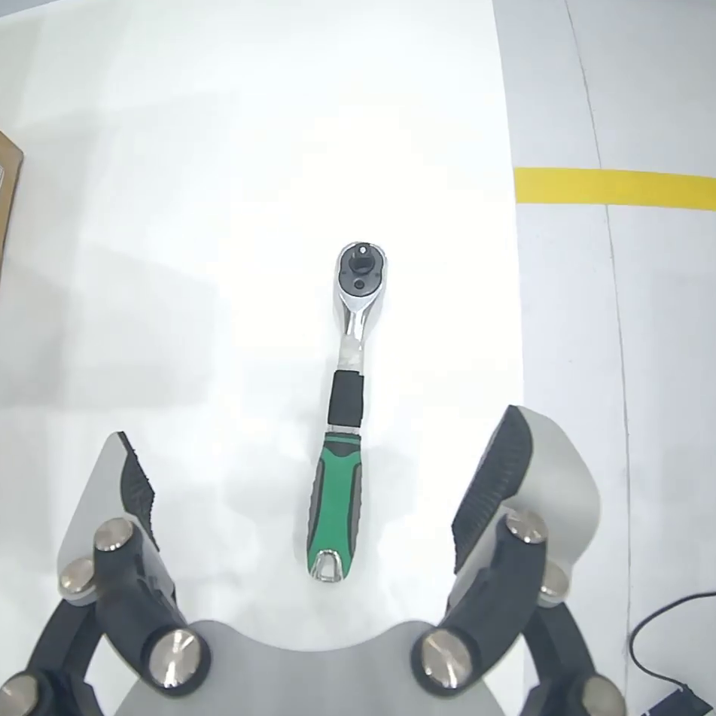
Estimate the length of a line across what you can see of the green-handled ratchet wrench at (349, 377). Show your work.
Physical size ≈ 20.2 cm
Endpoints: (327, 581), (365, 243)
Size in the image = √((365 − 327)² + (581 − 243)²) = 340 px
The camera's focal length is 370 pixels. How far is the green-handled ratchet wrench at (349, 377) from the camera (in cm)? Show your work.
Depth = focal length × physical size / size in the image = 370 × 20.2 / 340 = 22.0 cm
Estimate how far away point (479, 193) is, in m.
0.237
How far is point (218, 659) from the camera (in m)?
0.060
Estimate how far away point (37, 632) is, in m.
0.250
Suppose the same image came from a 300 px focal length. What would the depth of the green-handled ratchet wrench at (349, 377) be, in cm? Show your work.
Depth = focal length × physical size / size in the image = 300 × 20.2 / 340 = 17.8 cm
